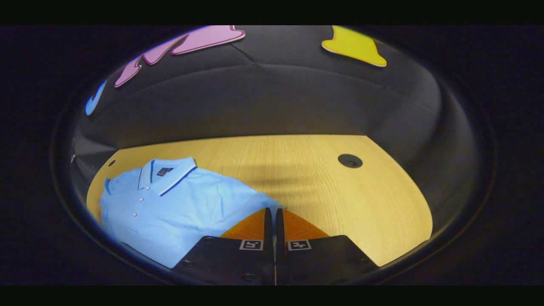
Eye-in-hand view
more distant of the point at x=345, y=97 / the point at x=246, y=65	The point at x=345, y=97.
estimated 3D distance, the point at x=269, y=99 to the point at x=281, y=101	1 in.
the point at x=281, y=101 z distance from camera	12 in.
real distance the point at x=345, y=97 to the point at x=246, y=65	10 in.
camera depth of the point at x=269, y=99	11 in.
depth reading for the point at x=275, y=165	11 in.
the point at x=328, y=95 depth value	11 in.
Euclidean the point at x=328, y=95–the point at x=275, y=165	9 in.
